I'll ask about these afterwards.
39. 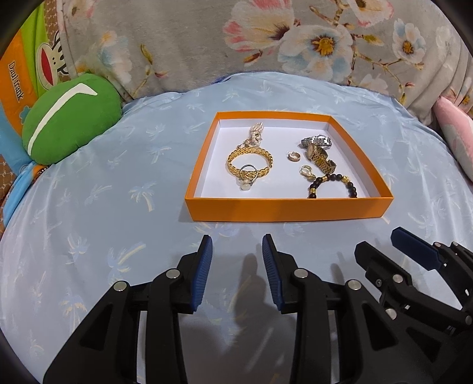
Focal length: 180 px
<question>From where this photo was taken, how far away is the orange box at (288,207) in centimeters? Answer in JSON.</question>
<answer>{"result_cm": 14.9}</answer>
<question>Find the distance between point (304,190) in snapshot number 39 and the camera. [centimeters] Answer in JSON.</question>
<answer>{"result_cm": 19.3}</answer>
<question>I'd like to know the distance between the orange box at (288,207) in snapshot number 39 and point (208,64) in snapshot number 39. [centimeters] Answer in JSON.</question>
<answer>{"result_cm": 45.9}</answer>
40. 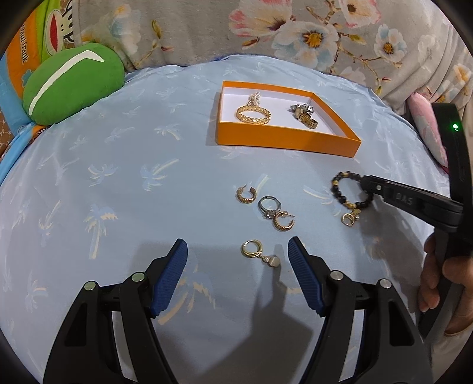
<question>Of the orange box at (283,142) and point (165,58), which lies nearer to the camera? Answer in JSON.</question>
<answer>{"result": "orange box at (283,142)"}</answer>
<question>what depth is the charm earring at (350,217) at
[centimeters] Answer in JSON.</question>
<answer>{"result_cm": 16.1}</answer>
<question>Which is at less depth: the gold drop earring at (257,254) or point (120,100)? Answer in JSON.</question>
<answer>{"result": "gold drop earring at (257,254)"}</answer>
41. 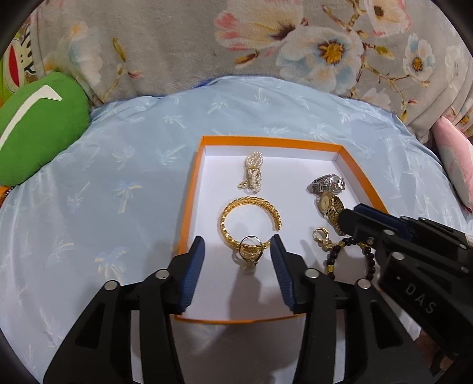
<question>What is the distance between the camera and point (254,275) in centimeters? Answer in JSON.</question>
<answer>{"result_cm": 13.8}</answer>
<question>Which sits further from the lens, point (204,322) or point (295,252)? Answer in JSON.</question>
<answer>{"result": "point (295,252)"}</answer>
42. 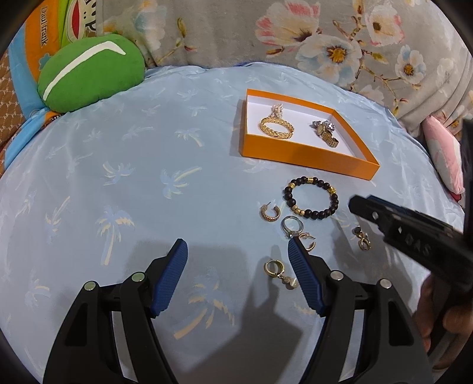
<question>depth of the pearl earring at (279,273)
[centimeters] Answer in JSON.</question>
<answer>{"result_cm": 12.7}</answer>
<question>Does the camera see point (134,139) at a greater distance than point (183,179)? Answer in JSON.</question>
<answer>{"result": true}</answer>
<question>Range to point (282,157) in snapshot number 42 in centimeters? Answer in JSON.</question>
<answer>{"result_cm": 21.6}</answer>
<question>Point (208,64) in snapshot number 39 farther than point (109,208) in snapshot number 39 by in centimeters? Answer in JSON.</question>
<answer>{"result_cm": 21.7}</answer>
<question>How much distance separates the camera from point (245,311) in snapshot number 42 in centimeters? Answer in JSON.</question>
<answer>{"result_cm": 10.6}</answer>
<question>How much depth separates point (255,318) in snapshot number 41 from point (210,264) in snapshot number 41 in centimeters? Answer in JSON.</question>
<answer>{"result_cm": 3.0}</answer>
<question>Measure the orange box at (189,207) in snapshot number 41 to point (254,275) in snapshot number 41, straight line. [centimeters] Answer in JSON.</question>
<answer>{"result_cm": 8.0}</answer>
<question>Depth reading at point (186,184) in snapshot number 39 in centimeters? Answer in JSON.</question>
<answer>{"result_cm": 21.0}</answer>
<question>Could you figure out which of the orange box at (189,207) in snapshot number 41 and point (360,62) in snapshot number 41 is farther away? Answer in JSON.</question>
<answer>{"result": "point (360,62) in snapshot number 41"}</answer>
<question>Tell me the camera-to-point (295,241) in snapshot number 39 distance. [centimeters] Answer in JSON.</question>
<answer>{"result_cm": 15.0}</answer>
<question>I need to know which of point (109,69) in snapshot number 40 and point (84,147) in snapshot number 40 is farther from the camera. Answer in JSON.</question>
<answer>{"result": "point (109,69) in snapshot number 40"}</answer>
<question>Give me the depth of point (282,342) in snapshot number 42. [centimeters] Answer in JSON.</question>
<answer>{"result_cm": 9.1}</answer>
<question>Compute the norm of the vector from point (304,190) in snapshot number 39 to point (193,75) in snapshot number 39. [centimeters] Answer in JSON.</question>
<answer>{"result_cm": 44.7}</answer>
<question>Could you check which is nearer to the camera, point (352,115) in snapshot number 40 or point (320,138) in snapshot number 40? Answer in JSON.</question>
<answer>{"result": "point (320,138) in snapshot number 40"}</answer>
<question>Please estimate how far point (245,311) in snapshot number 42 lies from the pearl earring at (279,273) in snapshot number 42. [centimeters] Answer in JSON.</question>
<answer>{"result_cm": 4.0}</answer>
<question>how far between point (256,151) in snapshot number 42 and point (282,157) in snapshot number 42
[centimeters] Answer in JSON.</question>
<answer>{"result_cm": 3.2}</answer>
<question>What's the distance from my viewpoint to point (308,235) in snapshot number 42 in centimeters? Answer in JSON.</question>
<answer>{"result_cm": 15.2}</answer>
